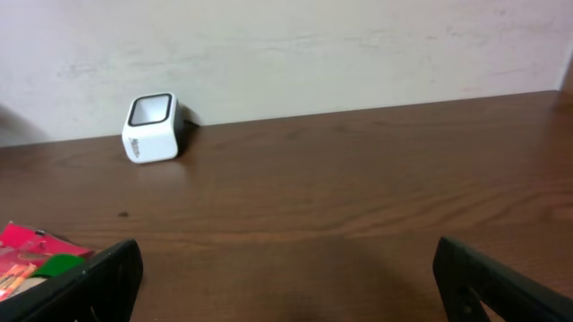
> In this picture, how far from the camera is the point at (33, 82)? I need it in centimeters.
57.0 cm.
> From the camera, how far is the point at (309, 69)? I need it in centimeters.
55.2 cm.
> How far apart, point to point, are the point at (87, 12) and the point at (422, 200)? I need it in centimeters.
61.5 cm.
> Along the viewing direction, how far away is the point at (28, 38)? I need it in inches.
20.7 in.
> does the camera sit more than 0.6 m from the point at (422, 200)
No.
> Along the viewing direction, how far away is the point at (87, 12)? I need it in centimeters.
50.2 cm.
